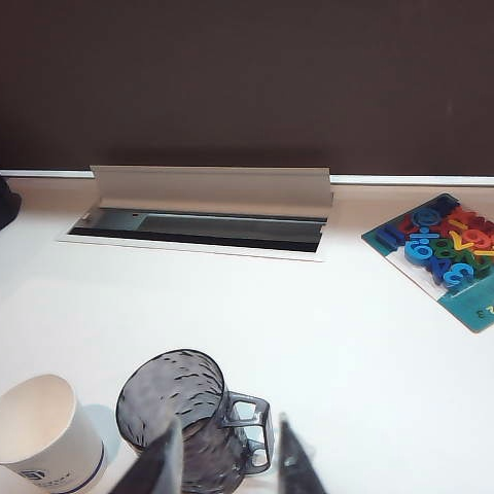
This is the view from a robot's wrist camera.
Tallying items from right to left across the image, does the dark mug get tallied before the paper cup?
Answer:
yes
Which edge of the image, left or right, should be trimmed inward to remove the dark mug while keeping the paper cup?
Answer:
right
